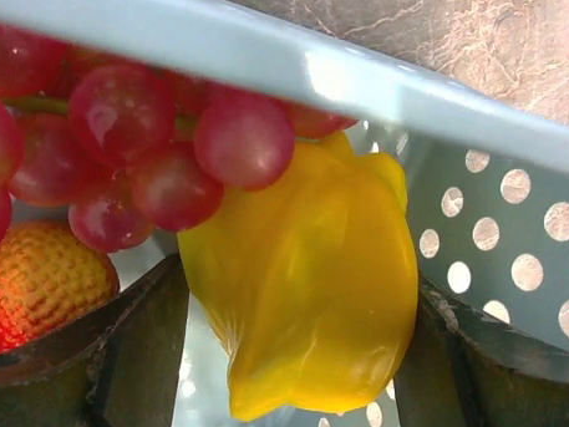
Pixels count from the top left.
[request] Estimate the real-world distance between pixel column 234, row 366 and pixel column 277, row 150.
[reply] 4.9 cm
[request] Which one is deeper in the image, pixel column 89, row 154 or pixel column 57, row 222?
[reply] pixel column 57, row 222
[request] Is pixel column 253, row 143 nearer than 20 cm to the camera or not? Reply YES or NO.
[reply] YES
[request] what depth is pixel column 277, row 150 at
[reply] 8.8 cm
